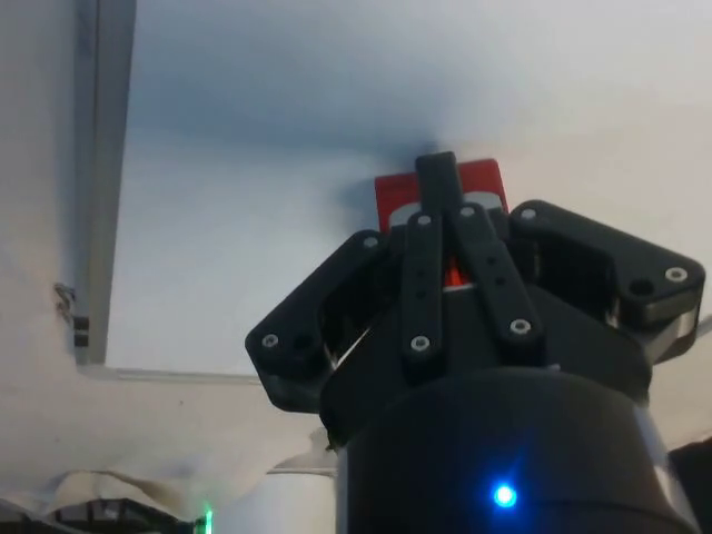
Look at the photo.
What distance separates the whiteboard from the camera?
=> around 25.6 centimetres
